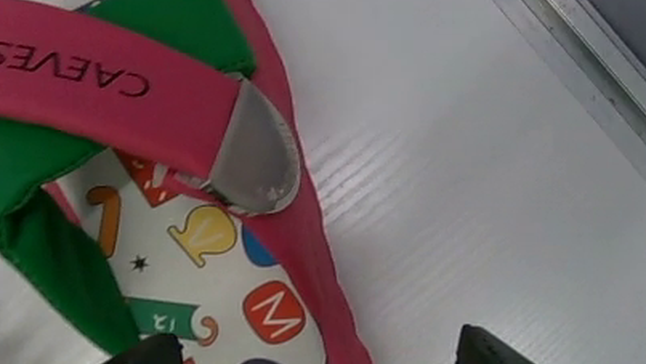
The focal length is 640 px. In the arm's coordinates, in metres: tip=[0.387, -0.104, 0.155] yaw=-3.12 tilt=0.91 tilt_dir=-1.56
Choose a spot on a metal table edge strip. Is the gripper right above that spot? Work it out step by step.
Metal table edge strip: at (625, 98)
Spot straight below the gripper: (324, 322)
Offset right in the picture ≈ 0.135 m
Offset up in the picture ≈ 0.096 m
Picture right, in the arm's axes = (cos(yaw), sin(yaw)) = (cos(-3.12), sin(-3.12)) = (-1.000, -0.022)
Picture up, in the arm's axes = (-sin(yaw), cos(yaw)) = (0.022, -1.000)
Move = offset right · picture right + offset up · picture up = 0.135 · (-1.000, -0.022) + 0.096 · (0.022, -1.000) = (-0.133, -0.099) m
New position = tip + move = (0.387, -0.104) + (-0.133, -0.099) = (0.254, -0.203) m
Distance to move = √((-0.133)² + (-0.099)²) = 0.166 m
Lined up (within 0.02 m)? 0.166 ≥ 0.02, so no
